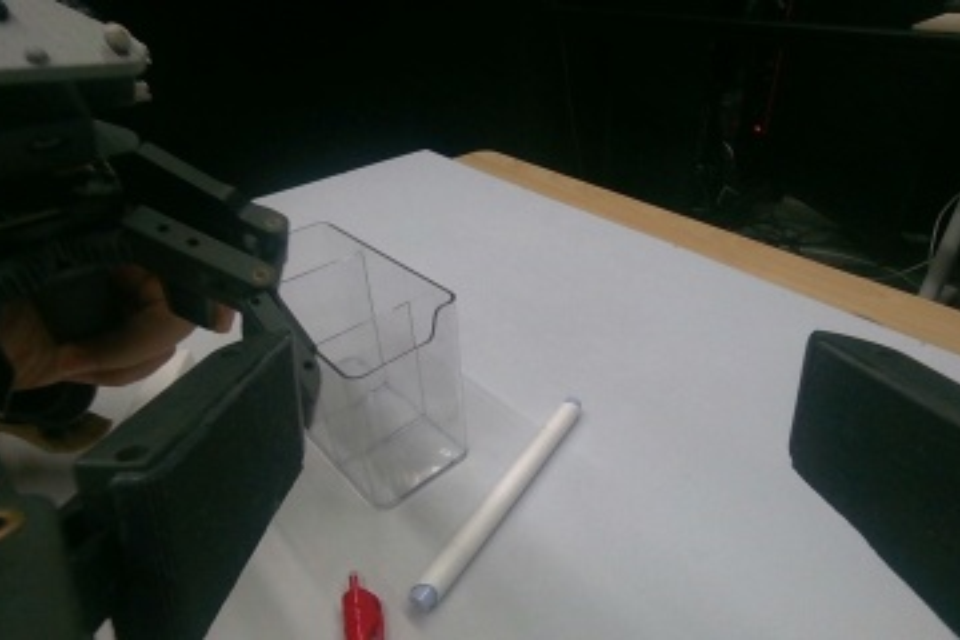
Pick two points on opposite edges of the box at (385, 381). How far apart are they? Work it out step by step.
Real size ≈ 14.0 cm
Edges: (356, 237), (407, 491)
Size in pixels = √((407 − 356)² + (491 − 237)²) = 259 px
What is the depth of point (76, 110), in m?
0.151
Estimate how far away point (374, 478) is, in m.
0.278
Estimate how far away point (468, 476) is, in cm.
30.9
